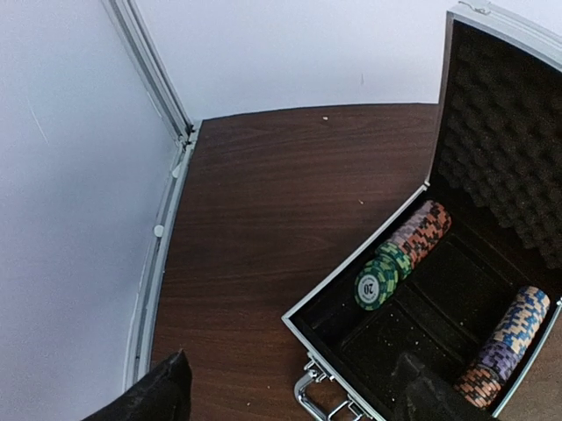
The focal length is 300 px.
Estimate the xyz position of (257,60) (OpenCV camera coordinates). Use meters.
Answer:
(-0.045, -0.230, 0.387)

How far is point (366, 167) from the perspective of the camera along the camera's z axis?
1.199 feet

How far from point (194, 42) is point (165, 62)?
0.061m

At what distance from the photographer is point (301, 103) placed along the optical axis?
44.6cm

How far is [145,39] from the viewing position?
0.336m

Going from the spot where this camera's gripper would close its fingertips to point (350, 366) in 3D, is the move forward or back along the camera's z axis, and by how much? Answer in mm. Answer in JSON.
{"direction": "forward", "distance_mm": 147}

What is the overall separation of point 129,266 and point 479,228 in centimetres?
40.6

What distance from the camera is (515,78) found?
0.143 metres

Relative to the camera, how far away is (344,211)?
335 millimetres

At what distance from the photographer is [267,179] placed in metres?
0.376

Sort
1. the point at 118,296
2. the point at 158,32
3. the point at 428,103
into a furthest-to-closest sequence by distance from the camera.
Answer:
the point at 428,103 > the point at 158,32 > the point at 118,296

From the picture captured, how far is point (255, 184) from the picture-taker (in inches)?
14.72

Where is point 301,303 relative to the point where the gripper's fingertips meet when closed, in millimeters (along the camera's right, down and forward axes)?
(10, 22, 161)

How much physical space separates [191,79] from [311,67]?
186mm

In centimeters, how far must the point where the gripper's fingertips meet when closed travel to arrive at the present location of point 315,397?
18.3

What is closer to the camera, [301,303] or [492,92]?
[492,92]

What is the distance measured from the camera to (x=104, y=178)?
0.980ft

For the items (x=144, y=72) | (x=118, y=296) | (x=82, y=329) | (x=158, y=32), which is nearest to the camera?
(x=82, y=329)

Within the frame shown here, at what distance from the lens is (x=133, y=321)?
0.984ft

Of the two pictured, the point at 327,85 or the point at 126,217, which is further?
the point at 327,85

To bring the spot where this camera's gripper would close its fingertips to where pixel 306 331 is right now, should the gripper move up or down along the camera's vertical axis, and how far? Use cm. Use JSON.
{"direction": "down", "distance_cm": 4.7}

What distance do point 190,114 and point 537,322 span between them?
0.560m

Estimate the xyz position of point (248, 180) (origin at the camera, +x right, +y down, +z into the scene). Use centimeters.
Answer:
(-5.2, -5.1, 38.0)

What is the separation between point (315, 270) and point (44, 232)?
271 millimetres

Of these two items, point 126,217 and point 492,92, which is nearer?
point 492,92

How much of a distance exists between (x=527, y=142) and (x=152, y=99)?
18.66 inches

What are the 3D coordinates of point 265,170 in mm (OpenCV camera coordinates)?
(-30, -64, 384)
